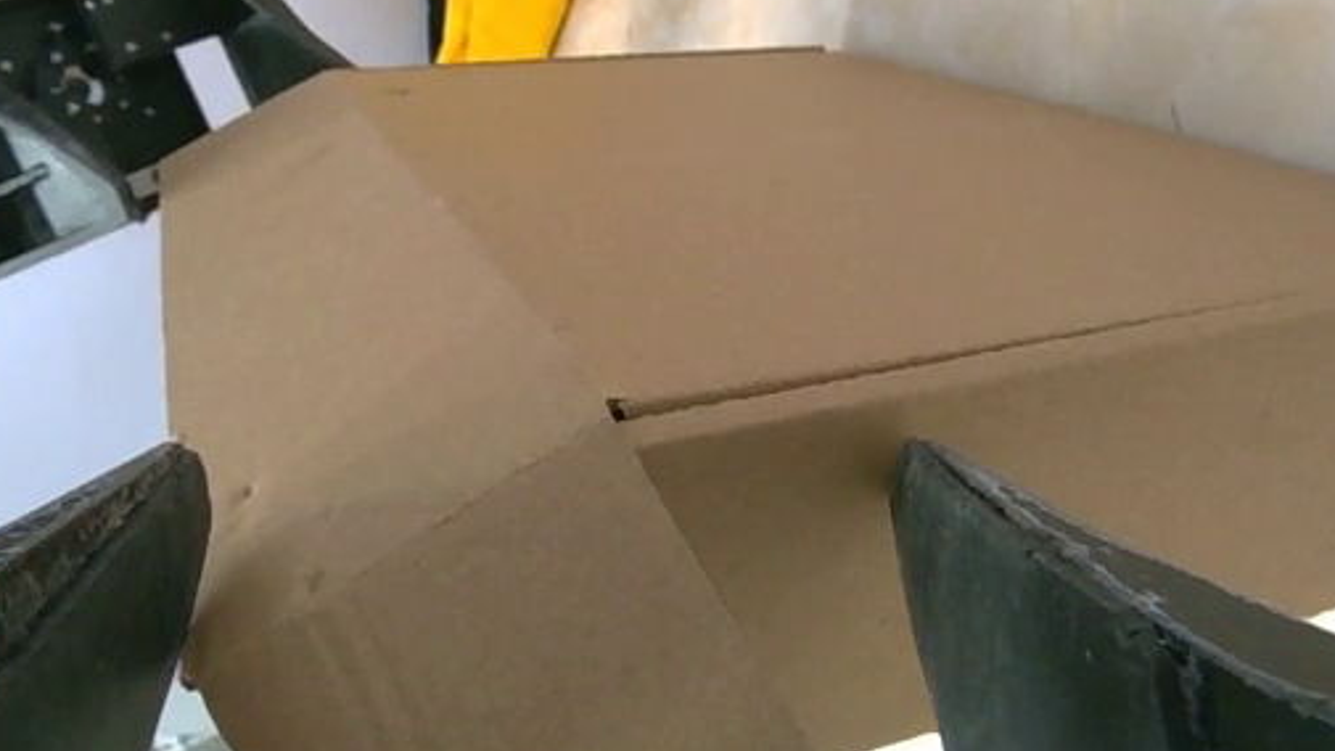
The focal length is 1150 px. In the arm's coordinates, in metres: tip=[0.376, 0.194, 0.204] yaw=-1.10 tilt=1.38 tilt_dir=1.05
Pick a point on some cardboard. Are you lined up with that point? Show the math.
Cardboard: at (590, 297)
Spot straight below the gripper: (549, 461)
Gap right in the picture ≈ -0.014 m, ignoring height (the point only appears right of the landing spot because of the viewpoint)
Gap up in the picture ≈ 0.023 m
Picture right, in the arm's axes = (cos(yaw), sin(yaw)) = (cos(-1.10), sin(-1.10)) = (0.454, -0.891)
Picture up, in the arm's axes = (-sin(yaw), cos(yaw)) = (0.891, 0.454)
Move = gap right × picture right + gap up × picture up = -0.014 × (0.454, -0.891) + 0.023 × (0.891, 0.454) = (0.014, 0.023) m
Target = tip + move = (0.376, 0.194) + (0.014, 0.023) = (0.390, 0.217) m
Distance to move = √(0.014² + 0.023²) = 0.027 m
Lined up (within 0.02 m)? 0.027 ≥ 0.02, so no
